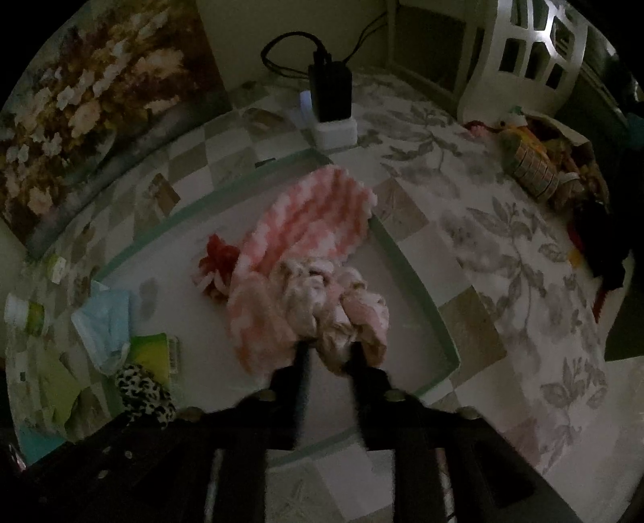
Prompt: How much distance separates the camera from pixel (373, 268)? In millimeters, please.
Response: 194 millimeters

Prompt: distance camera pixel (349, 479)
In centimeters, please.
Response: 14.2 centimeters

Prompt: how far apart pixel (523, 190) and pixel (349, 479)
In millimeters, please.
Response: 361 millimeters

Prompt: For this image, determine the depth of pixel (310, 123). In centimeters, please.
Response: 25.2 centimeters

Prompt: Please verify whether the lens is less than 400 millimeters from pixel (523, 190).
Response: yes

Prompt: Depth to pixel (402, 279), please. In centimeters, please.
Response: 18.3 centimeters

